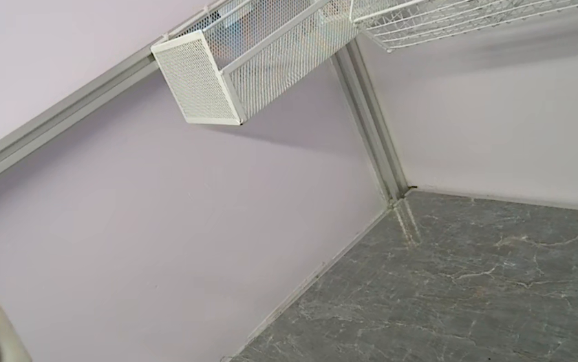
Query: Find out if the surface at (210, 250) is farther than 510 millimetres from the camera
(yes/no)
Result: Yes.
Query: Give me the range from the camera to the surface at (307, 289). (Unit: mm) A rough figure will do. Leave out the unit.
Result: 703
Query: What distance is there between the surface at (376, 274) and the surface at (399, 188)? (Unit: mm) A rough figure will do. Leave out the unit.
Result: 231
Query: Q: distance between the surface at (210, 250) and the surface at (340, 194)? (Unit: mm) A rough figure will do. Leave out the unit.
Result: 254
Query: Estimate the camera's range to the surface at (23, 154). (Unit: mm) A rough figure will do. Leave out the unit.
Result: 501
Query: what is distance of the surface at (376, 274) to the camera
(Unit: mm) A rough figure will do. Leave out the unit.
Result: 667
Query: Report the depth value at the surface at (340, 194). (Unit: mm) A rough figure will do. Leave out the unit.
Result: 810
